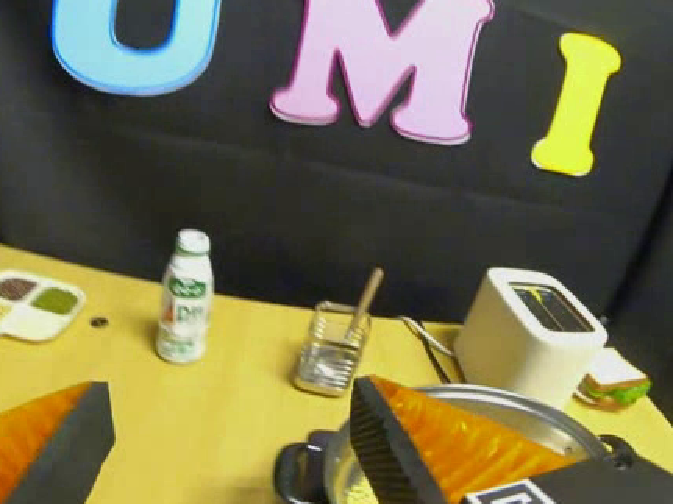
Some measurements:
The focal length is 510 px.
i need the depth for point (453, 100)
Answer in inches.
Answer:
~31.9in
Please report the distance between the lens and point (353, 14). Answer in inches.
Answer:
~28.6in
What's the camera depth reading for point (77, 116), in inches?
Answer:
~28.7in
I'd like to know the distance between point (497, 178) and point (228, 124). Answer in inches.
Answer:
~19.4in
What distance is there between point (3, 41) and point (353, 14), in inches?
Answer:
~24.1in
